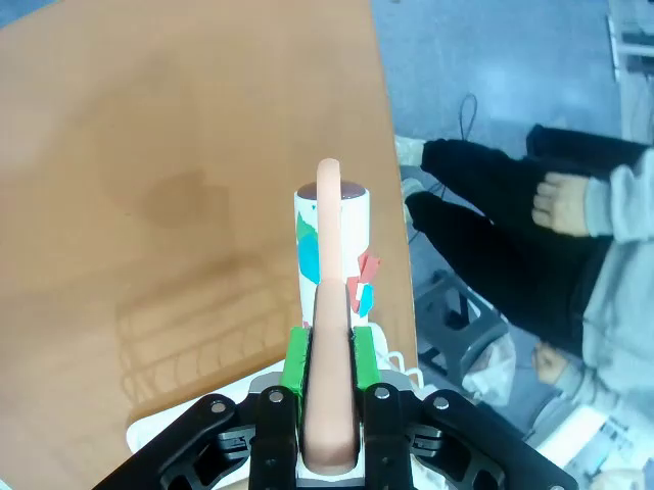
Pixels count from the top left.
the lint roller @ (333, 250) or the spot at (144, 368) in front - the lint roller @ (333, 250)
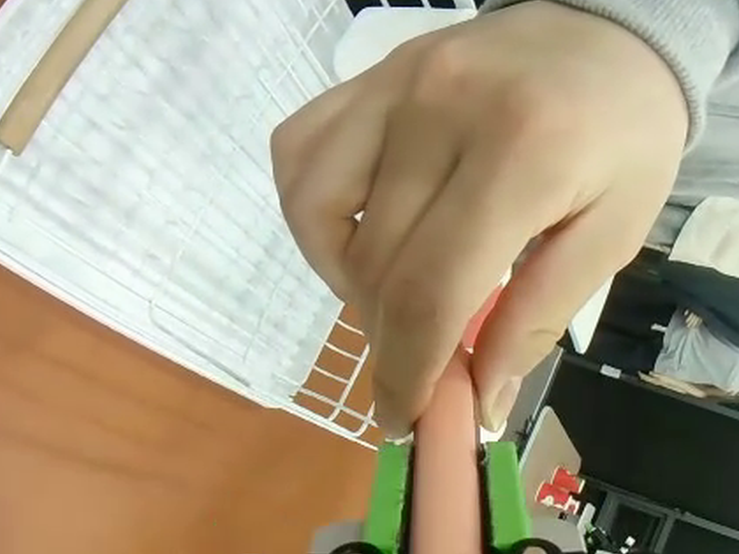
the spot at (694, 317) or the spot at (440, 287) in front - the spot at (440, 287)
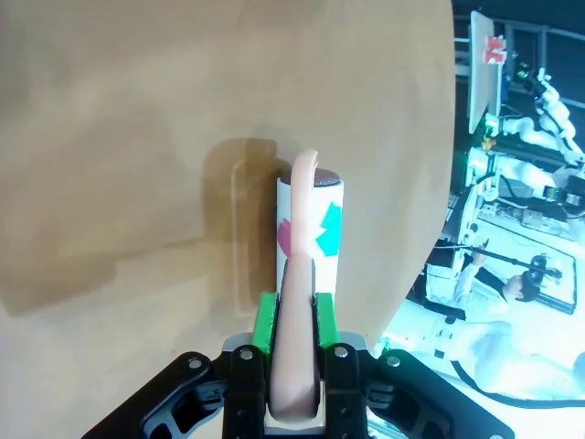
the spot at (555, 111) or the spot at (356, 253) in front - the spot at (356, 253)
